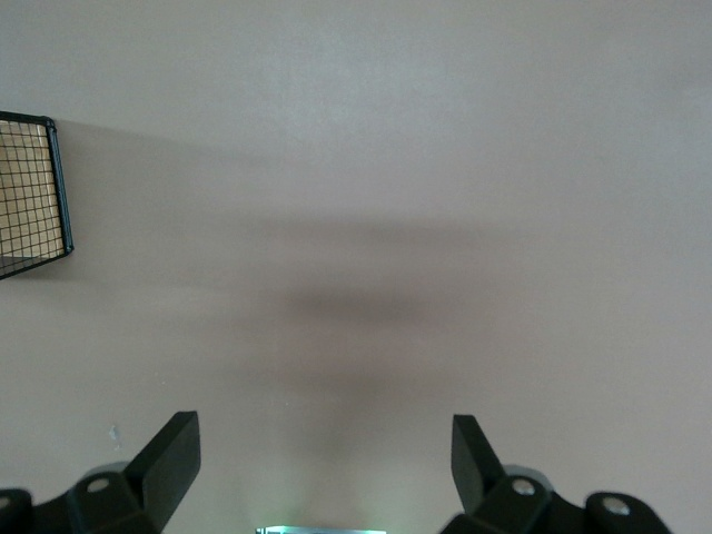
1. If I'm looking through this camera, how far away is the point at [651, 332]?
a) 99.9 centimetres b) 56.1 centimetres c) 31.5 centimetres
b) 56.1 centimetres
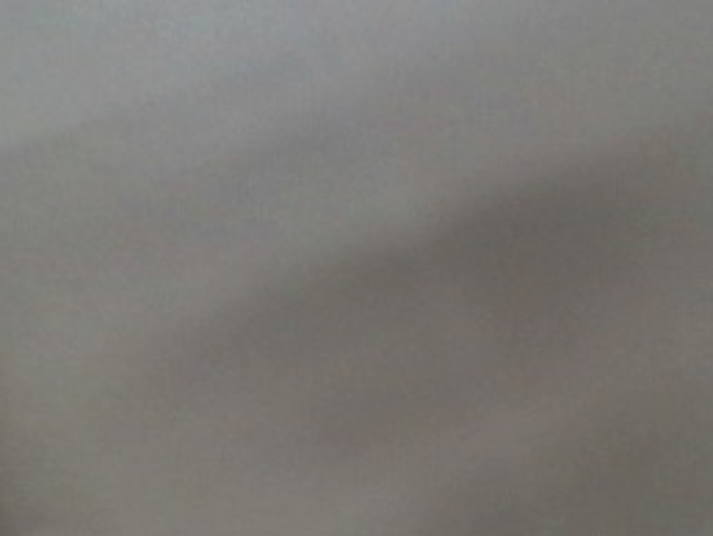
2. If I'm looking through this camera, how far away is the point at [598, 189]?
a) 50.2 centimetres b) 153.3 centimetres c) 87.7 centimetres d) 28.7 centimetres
a) 50.2 centimetres
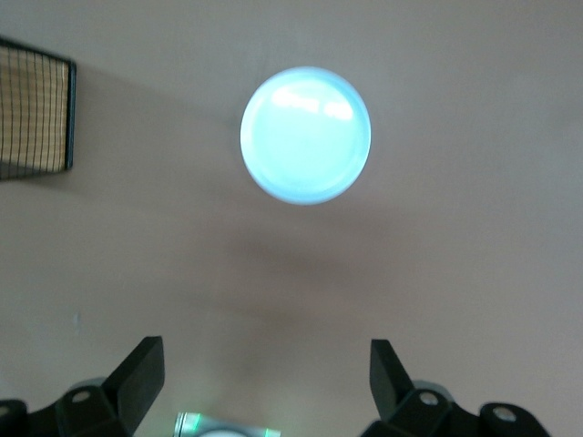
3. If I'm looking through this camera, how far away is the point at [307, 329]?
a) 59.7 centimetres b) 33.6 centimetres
a) 59.7 centimetres
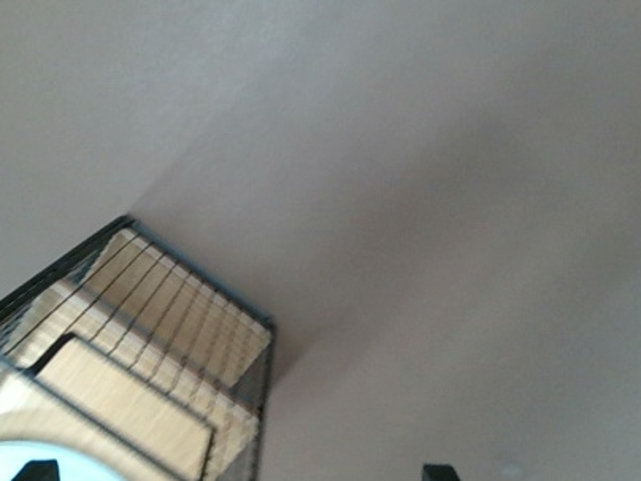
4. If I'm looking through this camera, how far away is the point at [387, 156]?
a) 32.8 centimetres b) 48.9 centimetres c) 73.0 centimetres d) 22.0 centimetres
b) 48.9 centimetres
